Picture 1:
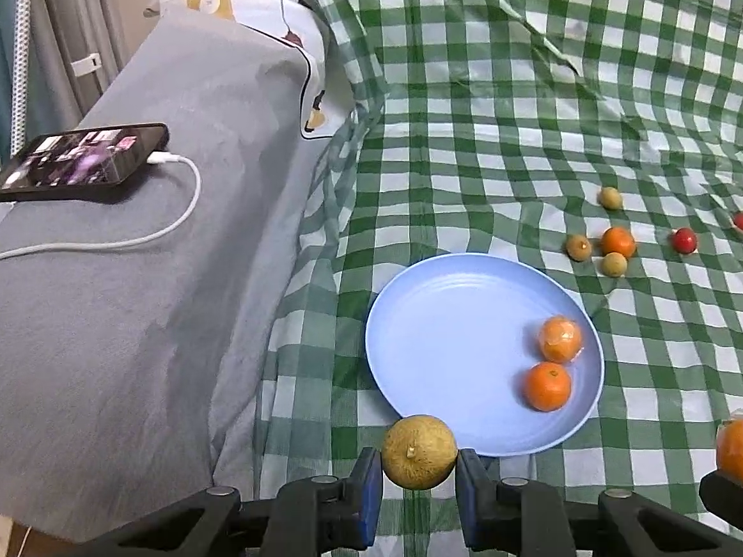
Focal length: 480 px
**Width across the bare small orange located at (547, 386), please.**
The bare small orange located at (547, 386) is roughly 4.0 centimetres across.

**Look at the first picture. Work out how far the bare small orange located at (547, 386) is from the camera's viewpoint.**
From the lens, the bare small orange located at (547, 386) is about 35.9 centimetres away.

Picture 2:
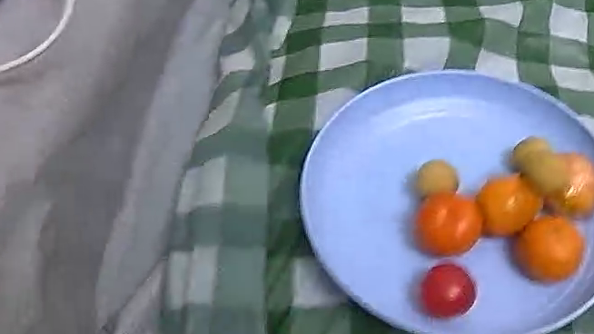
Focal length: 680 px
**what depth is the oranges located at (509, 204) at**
The oranges located at (509, 204) sits 38.9 centimetres from the camera.

